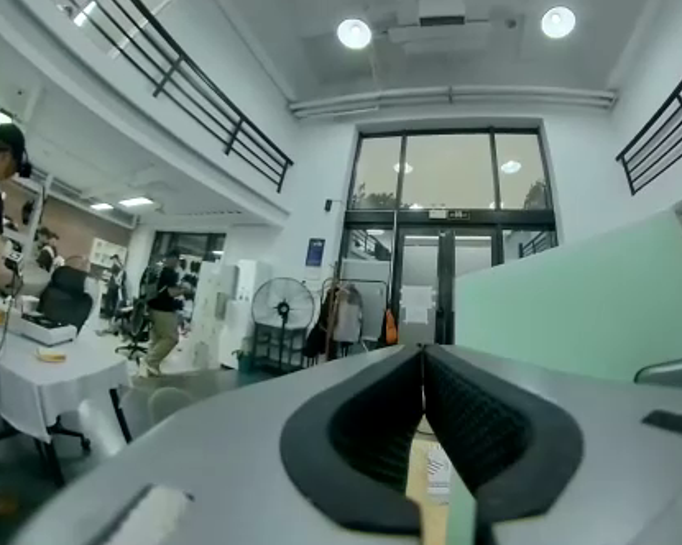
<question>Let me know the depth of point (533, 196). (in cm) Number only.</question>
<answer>292.4</answer>
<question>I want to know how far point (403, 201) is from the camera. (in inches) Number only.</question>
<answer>150.3</answer>
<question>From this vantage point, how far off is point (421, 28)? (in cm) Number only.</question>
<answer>233.7</answer>
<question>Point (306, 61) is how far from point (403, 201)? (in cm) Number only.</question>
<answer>340.0</answer>
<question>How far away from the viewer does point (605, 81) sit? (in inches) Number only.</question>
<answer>69.9</answer>
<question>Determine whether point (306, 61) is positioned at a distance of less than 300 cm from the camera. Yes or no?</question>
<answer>No</answer>
